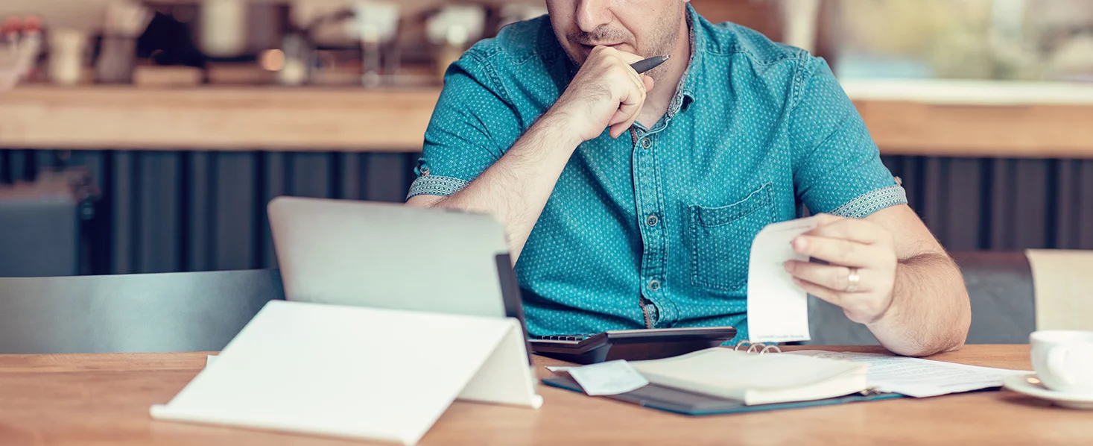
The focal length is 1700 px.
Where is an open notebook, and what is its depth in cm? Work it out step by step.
Position in the image: (756, 376)
Edges: (629, 363), (866, 382)
Apparent span = sqrt((866 - 629)^2 + (382 - 363)^2) = 238 px
Physical span: about 20.6 cm
Depth = focal length * physical span / apparent span = 1700 * 20.6 / 238 = 147.1 cm
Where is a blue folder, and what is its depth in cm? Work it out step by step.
Position in the image: (707, 403)
Edges: (543, 382), (901, 396)
Apparent span = sqrt((901 - 543)^2 + (396 - 382)^2) = 358 px
Physical span: about 30.1 cm
Depth = focal length * physical span / apparent span = 1700 * 30.1 / 358 = 142.9 cm
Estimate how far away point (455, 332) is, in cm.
140.1
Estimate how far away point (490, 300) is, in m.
1.407
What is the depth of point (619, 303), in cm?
204.6
